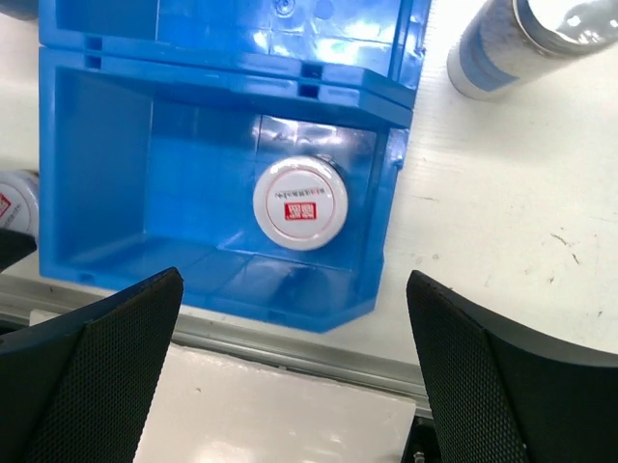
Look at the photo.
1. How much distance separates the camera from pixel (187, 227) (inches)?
14.1
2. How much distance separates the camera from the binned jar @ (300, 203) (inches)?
9.5
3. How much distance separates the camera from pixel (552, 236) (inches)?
12.5
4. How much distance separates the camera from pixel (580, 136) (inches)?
11.8
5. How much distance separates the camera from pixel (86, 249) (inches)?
11.2
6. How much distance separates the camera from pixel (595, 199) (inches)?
12.1
